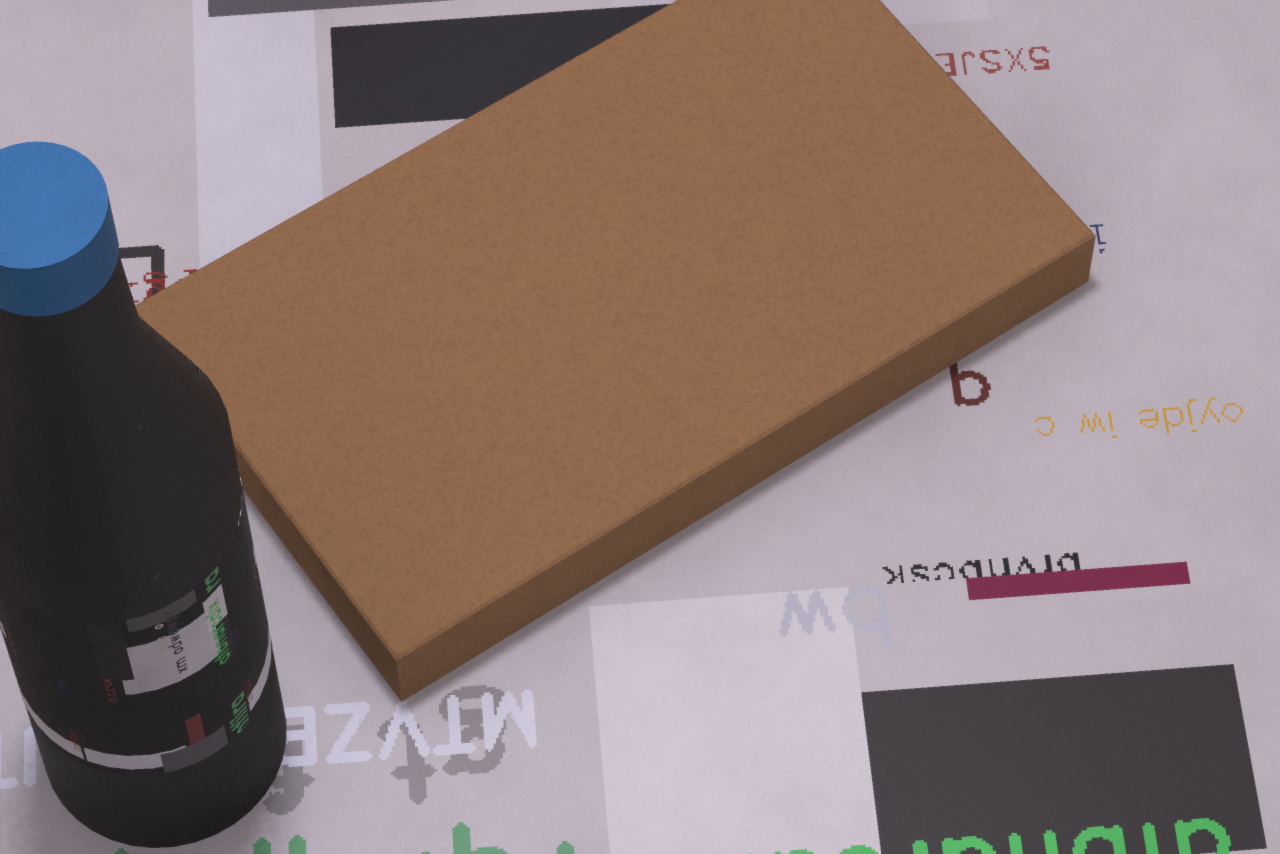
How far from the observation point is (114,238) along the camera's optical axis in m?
0.760

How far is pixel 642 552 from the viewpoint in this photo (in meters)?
0.973

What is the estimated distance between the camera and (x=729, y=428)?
96.6cm

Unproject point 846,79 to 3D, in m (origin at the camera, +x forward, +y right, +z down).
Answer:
(1.022, 0.055, -0.092)

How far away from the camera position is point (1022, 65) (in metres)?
1.053

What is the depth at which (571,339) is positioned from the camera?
980 millimetres

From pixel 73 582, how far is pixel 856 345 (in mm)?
243

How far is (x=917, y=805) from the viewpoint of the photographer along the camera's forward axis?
938 mm

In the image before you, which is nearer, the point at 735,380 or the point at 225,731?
the point at 225,731

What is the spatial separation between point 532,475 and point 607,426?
0.023 metres

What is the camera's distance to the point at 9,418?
0.795m

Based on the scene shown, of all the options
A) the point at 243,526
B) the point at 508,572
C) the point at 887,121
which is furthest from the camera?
the point at 887,121

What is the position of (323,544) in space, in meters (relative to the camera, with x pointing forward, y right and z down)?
(0.950, -0.078, 0.029)

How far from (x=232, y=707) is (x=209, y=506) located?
85mm

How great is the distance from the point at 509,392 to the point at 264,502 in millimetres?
67

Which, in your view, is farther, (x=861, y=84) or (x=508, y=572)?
(x=861, y=84)

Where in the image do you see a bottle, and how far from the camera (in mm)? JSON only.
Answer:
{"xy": [122, 534], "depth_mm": 811}

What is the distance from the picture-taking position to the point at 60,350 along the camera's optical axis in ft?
2.525
